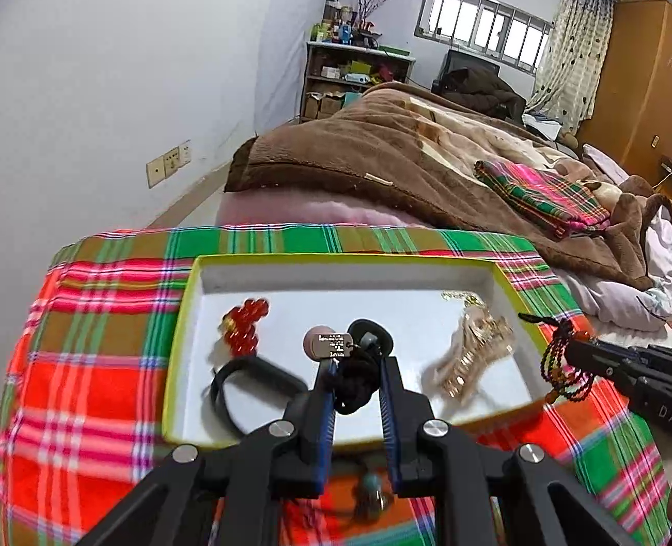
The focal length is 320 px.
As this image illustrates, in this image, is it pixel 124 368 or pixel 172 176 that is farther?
pixel 172 176

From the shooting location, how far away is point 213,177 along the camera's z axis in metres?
1.311

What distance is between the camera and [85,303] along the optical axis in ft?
0.719

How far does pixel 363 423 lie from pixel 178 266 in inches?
8.33

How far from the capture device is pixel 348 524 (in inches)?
5.43

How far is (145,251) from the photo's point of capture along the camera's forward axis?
277mm

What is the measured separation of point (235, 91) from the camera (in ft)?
4.088

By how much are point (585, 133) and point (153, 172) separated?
2.796m

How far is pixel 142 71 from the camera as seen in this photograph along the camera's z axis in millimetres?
680

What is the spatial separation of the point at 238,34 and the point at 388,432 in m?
1.527

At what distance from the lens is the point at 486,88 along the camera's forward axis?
1.768 metres

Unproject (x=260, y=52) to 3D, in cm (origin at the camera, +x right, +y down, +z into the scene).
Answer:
(-39.8, -110.6, 128.9)

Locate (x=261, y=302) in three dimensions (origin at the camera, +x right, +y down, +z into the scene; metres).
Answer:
(-0.051, 0.020, 0.211)

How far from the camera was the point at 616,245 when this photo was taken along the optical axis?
1.874ft

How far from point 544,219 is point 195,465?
68.6 centimetres

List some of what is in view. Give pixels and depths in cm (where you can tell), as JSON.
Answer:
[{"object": "black band", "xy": [253, 390]}, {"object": "folded plaid cloth", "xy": [542, 196], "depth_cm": 60.8}, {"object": "yellow-rimmed tray", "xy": [178, 343], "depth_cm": 18.0}, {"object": "brown blanket", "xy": [387, 162], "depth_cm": 48.2}, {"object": "metal tag", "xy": [333, 344], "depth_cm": 12.1}]

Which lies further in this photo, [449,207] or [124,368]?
[449,207]

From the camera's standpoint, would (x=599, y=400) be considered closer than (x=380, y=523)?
No
